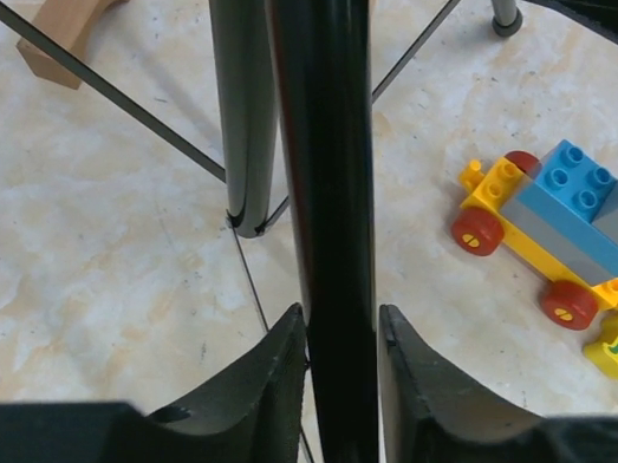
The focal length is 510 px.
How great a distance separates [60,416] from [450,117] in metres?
0.311

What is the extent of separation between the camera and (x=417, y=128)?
310 millimetres

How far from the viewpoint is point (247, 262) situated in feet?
0.889

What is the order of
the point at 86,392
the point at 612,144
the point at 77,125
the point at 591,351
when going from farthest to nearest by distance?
the point at 612,144 > the point at 77,125 > the point at 591,351 > the point at 86,392

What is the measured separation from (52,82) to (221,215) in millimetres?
121

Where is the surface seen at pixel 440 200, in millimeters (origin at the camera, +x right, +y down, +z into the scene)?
(77, -18, 295)

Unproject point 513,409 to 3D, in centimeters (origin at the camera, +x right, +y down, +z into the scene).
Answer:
(3.1, 2.7, 7.4)

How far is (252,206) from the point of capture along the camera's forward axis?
234mm

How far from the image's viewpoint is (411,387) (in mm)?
85

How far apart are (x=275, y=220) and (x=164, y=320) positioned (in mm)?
77

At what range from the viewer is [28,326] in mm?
249

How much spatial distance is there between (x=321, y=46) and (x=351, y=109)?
0.035 feet

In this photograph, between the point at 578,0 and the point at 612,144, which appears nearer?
the point at 578,0

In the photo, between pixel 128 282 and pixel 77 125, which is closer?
pixel 128 282

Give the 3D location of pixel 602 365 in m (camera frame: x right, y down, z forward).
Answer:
(0.161, 0.073, 0.266)

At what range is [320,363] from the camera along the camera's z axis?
0.371 ft

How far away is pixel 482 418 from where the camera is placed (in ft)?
0.222

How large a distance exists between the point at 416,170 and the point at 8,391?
237 mm

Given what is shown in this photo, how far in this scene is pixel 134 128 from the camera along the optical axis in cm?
29.0

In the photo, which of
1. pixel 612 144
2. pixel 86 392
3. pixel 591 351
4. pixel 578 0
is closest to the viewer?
pixel 578 0

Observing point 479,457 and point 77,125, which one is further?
point 77,125

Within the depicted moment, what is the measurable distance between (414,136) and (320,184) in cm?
23.3

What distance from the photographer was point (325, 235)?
3.70 inches
